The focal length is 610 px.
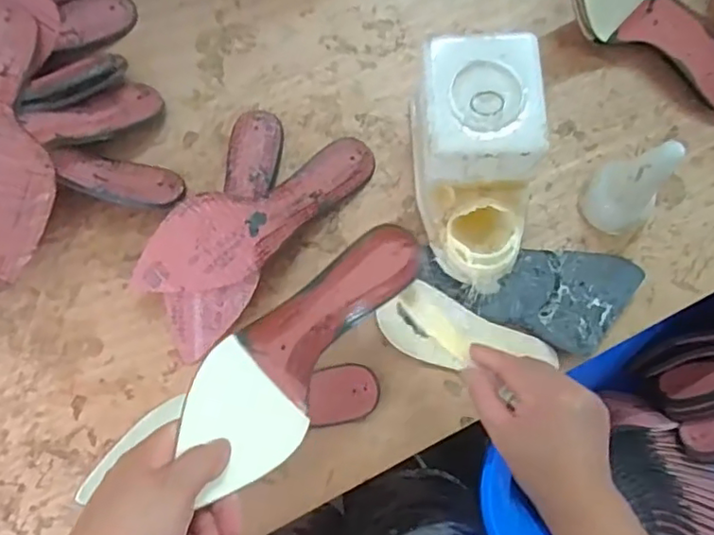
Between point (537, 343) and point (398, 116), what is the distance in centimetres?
27.5

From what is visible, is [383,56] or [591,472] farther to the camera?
[383,56]

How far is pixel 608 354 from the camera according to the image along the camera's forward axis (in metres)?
0.743

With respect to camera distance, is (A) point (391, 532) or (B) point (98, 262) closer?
(B) point (98, 262)

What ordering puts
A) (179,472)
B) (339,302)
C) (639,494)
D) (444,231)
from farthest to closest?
(639,494) → (444,231) → (339,302) → (179,472)

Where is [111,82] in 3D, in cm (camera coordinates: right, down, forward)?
(-24.6, -18.5, 62.5)

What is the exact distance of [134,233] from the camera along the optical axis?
630 mm

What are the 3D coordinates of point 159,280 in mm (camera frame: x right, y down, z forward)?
(-183, 12, 578)

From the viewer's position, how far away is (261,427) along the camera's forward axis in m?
0.412

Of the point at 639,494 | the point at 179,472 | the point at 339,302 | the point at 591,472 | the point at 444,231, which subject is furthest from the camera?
the point at 639,494

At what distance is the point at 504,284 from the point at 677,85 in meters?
0.288

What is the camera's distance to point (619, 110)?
63.2 cm

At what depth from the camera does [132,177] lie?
61.6 centimetres

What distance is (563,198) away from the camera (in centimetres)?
61.5

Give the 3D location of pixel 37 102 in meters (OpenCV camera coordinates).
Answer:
(-0.286, -0.148, 0.564)

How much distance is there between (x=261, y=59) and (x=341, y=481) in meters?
0.444

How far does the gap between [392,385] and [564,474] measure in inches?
8.90

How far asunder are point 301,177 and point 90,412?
0.991 feet

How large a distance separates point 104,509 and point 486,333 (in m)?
0.371

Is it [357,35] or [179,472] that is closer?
[179,472]

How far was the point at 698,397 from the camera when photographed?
2.384 feet

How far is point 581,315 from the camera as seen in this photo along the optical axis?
1.855 ft

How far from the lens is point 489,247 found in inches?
22.67
